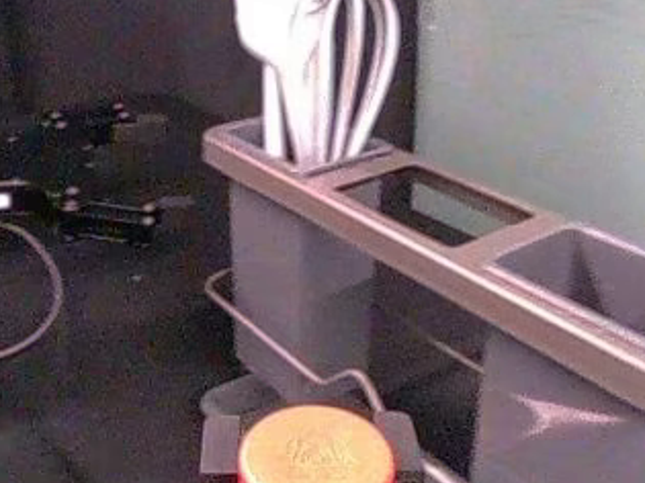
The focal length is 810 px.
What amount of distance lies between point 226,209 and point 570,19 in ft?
1.43

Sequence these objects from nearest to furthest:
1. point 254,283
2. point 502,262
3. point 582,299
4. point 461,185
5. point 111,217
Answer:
point 502,262 < point 582,299 < point 461,185 < point 254,283 < point 111,217

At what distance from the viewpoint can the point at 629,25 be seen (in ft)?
2.62

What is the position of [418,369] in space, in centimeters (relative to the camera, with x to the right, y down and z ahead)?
(5.6, 7.5, 50.0)

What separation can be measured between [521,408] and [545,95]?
69.1 centimetres

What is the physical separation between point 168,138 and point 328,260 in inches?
19.90

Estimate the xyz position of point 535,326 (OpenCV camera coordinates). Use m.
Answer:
(0.061, 0.024, 0.241)

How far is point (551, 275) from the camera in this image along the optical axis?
28.6cm

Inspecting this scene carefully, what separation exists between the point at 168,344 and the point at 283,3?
243mm

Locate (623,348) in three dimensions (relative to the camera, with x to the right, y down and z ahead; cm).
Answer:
(7.9, 2.8, 22.3)

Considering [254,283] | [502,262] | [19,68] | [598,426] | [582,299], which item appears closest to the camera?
[598,426]

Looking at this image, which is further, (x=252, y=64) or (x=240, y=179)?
(x=252, y=64)

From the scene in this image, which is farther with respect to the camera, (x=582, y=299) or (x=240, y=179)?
(x=240, y=179)

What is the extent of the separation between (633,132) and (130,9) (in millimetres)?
554

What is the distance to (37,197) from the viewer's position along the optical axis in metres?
0.43

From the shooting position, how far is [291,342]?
14.60 inches

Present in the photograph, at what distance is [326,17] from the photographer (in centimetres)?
33.3

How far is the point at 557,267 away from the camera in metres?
0.29

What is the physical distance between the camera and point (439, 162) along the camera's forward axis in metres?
1.05

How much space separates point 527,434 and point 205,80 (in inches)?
30.11

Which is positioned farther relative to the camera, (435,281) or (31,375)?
(31,375)

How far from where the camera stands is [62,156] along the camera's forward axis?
1.478 feet

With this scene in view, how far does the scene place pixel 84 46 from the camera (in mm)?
874
